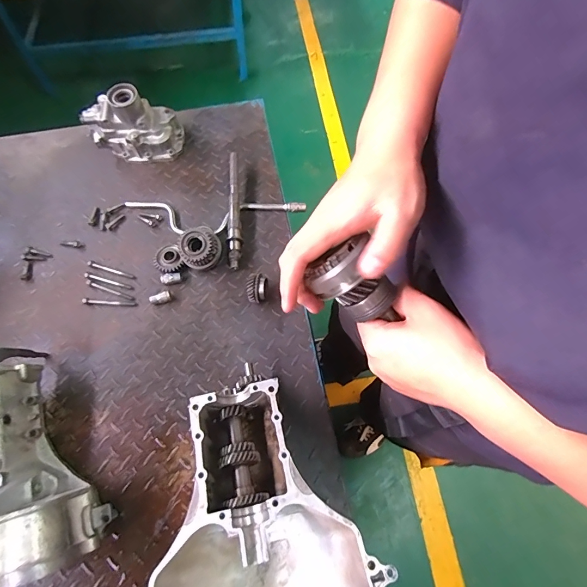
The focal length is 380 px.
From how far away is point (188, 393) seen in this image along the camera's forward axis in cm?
66.8

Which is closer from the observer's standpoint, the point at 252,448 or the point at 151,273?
the point at 252,448

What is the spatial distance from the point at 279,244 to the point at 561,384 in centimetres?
62.8

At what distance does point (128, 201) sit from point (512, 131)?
2.637 feet

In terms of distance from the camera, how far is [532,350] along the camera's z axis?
237mm

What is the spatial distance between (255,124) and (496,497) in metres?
1.355

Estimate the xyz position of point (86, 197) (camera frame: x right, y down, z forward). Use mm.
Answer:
(-472, -217, 857)

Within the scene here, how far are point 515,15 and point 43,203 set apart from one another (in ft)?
3.104

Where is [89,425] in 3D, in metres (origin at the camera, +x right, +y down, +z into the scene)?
(-0.357, 0.229, 0.648)

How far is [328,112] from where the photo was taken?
1952 mm

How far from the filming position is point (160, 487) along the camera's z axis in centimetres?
60.0

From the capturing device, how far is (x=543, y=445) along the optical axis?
0.866ft

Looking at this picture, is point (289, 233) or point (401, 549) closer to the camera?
point (289, 233)

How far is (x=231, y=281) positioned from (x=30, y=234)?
1.513ft

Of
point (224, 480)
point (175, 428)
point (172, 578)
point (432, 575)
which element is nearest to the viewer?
point (172, 578)

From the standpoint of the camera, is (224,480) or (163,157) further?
(163,157)

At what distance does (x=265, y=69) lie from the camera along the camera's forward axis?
6.924 feet

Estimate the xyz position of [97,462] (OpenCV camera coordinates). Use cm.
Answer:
(-32.7, 28.3, 62.0)

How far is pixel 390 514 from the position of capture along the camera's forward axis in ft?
3.888

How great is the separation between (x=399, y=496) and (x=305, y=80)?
2017 mm

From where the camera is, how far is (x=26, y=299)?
758 mm

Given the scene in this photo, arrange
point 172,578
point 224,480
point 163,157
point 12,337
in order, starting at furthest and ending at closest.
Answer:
point 163,157 → point 12,337 → point 224,480 → point 172,578

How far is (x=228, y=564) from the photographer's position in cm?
53.7
